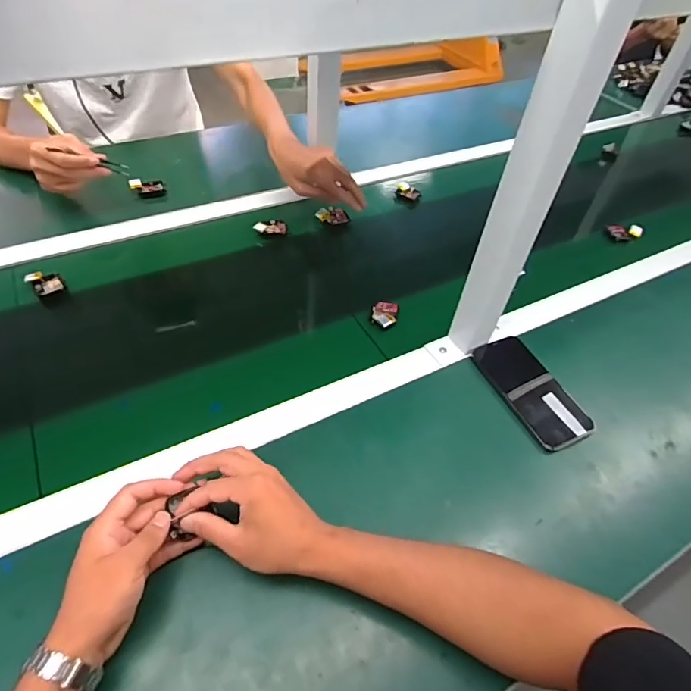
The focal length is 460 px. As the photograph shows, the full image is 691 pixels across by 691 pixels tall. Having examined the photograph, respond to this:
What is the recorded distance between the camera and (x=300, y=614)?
1.314 ft

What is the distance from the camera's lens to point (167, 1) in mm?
240

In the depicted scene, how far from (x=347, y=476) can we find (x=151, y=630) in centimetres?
22.2

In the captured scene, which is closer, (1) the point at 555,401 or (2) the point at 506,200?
(2) the point at 506,200

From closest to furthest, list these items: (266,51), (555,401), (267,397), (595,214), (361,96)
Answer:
(266,51), (555,401), (267,397), (595,214), (361,96)

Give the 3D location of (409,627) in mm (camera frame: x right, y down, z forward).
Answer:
(55, 242, 396)

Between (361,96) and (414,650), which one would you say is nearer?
(414,650)

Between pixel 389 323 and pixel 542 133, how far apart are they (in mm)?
285

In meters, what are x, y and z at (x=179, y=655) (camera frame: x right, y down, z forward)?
(-0.136, 0.253, 0.377)

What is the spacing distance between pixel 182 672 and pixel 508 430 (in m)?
0.393

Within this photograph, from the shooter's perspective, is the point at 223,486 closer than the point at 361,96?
Yes

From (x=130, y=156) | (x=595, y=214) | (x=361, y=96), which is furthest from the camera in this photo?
(x=361, y=96)

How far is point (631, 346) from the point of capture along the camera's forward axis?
632 mm

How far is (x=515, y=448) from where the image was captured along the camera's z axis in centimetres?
51.6

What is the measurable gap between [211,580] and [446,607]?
204mm

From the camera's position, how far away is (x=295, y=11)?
0.902ft

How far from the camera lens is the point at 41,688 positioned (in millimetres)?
308

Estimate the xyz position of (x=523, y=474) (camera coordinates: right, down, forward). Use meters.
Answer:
(0.191, 0.139, 0.497)

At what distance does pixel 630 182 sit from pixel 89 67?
1.335 m

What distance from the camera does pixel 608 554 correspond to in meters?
0.463

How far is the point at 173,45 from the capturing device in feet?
0.832

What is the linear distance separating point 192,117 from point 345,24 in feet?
2.928

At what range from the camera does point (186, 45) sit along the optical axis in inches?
10.09
